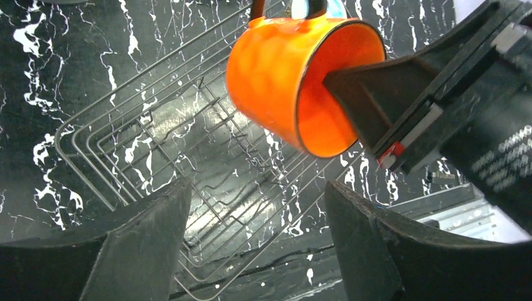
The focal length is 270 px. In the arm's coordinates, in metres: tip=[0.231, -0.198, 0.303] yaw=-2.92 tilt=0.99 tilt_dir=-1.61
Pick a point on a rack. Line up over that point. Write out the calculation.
Rack: pixel (187, 144)
Where the gripper would land: (191, 175)
Gap right in the image ≈ -0.006 m
Gap up in the image ≈ 0.047 m
Image right, in the arm's axes = (cos(yaw), sin(yaw)) = (cos(-2.92), sin(-2.92)) = (-0.976, -0.220)
Image up, in the arm's axes = (-sin(yaw), cos(yaw)) = (0.220, -0.976)
Move = gap right × image right + gap up × image up = -0.006 × (-0.976, -0.220) + 0.047 × (0.220, -0.976) = (0.016, -0.045) m
New position = tip + move = (0.231, -0.198) + (0.016, -0.045) = (0.247, -0.243) m
Length of the move = √(0.016² + (-0.045)²) = 0.048 m
Lined up to begin with (within 0.02 m)? 0.048 ≥ 0.02, so no
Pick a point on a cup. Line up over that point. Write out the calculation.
Cup: pixel (295, 81)
Where the gripper would land: (191, 175)
Gap right in the image ≈ 0.017 m
Gap up in the image ≈ 0.056 m
Image right, in the arm's axes = (cos(yaw), sin(yaw)) = (cos(-2.92), sin(-2.92)) = (-0.976, -0.220)
Image up, in the arm's axes = (-sin(yaw), cos(yaw)) = (0.220, -0.976)
Move = gap right × image right + gap up × image up = 0.017 × (-0.976, -0.220) + 0.056 × (0.220, -0.976) = (-0.004, -0.058) m
New position = tip + move = (0.231, -0.198) + (-0.004, -0.058) = (0.227, -0.256) m
Length of the move = √((-0.004)² + (-0.058)²) = 0.058 m
Lined up to begin with (within 0.02 m)? 0.058 ≥ 0.02, so no
